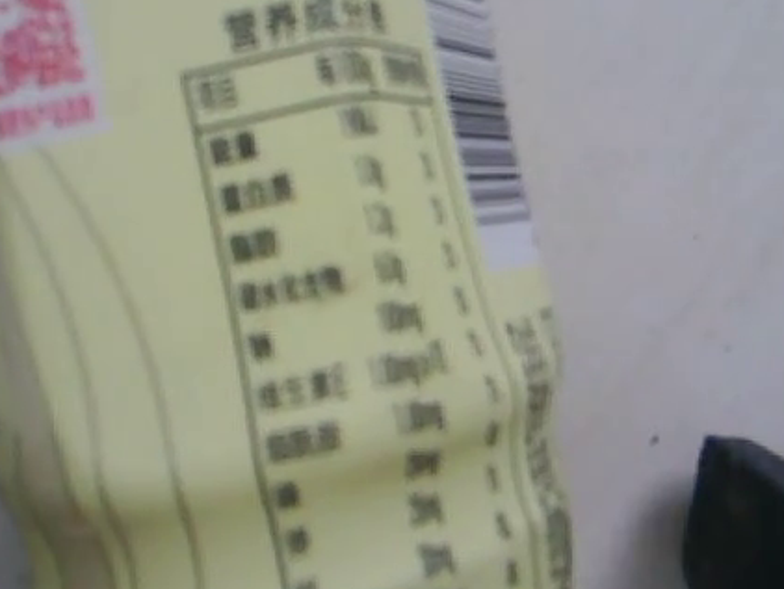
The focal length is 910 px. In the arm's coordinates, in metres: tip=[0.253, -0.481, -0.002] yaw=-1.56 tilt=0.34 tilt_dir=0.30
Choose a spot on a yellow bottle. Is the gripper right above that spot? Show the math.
Yellow bottle: pixel (242, 318)
Going straight down, the gripper lands at: (345, 499)
Error right in the picture: about -0.005 m
Error up in the picture: about 0.028 m
Picture right, in the arm's axes = (cos(yaw), sin(yaw)) = (cos(-1.56), sin(-1.56)) = (0.011, -1.000)
Picture up, in the arm's axes = (-sin(yaw), cos(yaw)) = (1.000, 0.011)
Move = error right * picture right + error up * picture up = -0.005 * (0.011, -1.000) + 0.028 * (1.000, 0.011) = (0.028, 0.005) m
Goal = tip + move = (0.253, -0.481) + (0.028, 0.005) = (0.281, -0.476) m
Length of the move = sqrt(0.028^2 + 0.005^2) = 0.028 m
Lined up (within 0.02 m)? 0.028 >= 0.02, so no
